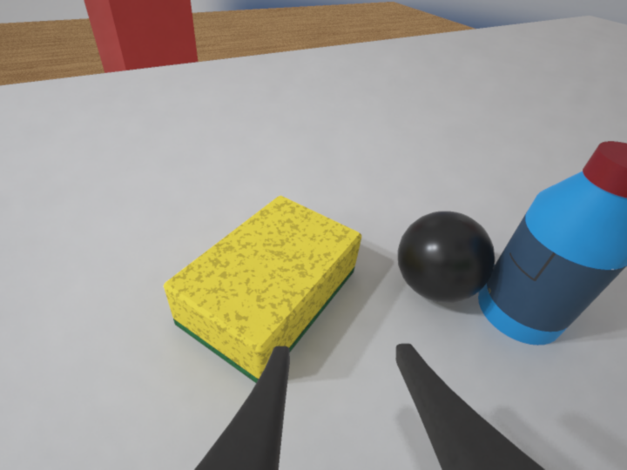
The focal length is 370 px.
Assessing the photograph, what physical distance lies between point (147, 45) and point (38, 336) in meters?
1.437

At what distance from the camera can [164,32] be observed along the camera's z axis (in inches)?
53.30

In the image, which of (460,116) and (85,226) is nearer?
(85,226)

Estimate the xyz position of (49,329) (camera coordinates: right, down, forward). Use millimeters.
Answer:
(-150, 54, 210)

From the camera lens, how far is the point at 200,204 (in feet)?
0.994

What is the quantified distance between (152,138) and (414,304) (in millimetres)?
299

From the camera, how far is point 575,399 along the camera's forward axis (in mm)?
205

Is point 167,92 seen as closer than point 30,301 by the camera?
No

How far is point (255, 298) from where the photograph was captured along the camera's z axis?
0.633 ft

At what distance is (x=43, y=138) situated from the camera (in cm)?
35.7

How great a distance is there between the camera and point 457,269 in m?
0.210

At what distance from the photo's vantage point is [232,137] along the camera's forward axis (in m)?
0.389

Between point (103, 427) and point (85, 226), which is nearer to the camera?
point (103, 427)

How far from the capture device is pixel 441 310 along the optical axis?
0.243m

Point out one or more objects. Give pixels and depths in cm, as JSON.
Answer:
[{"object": "ball", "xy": [446, 257], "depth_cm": 21.0}, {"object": "bottle", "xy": [562, 251], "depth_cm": 18.6}, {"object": "sponge", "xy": [263, 283], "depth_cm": 20.1}]

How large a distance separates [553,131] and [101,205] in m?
0.510

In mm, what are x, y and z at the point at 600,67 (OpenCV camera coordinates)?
(540, -316, 698)

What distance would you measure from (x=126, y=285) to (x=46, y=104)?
0.304 meters
